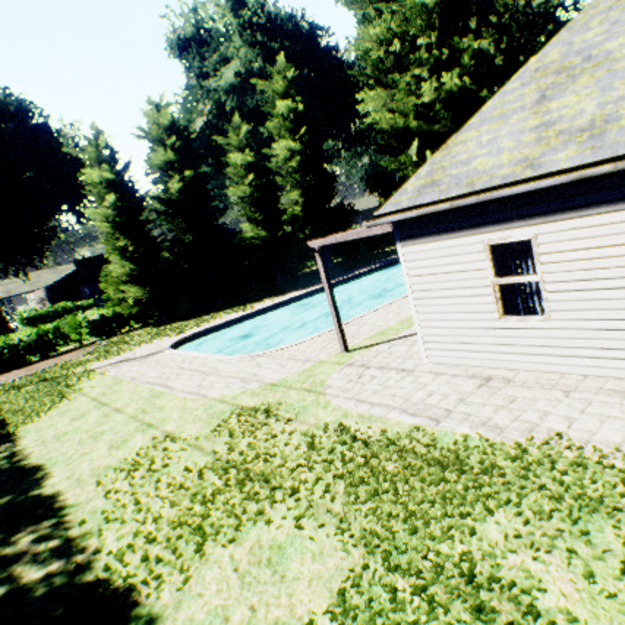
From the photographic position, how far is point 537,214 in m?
7.34

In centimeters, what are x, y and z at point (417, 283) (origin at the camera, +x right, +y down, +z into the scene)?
(229, -62, 983)

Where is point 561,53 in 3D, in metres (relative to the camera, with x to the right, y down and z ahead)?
(4.63, -4.79, 8.27)

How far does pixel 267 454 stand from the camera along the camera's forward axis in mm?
8172

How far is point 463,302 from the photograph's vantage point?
905 centimetres

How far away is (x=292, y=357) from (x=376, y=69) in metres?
30.7

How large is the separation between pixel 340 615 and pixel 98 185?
99.6 ft

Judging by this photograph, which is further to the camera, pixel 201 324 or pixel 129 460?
pixel 201 324

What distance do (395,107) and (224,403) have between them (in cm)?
3126

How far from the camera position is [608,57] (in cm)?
725

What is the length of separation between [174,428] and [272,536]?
5.65 metres

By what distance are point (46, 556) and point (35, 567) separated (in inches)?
7.6

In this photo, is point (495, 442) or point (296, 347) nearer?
point (495, 442)

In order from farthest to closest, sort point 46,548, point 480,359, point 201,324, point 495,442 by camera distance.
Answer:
point 201,324 → point 480,359 → point 46,548 → point 495,442

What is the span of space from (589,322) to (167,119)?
3005 cm

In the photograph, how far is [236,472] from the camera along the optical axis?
791cm

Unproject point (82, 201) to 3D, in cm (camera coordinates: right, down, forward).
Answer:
(-2345, -1150, 5159)

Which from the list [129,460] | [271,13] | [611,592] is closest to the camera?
[611,592]

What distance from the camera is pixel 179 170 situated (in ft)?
103

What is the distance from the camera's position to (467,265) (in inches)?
343

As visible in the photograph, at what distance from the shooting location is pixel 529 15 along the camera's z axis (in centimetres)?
3185

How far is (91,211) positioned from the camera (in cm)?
2890

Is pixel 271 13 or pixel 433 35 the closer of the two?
pixel 433 35
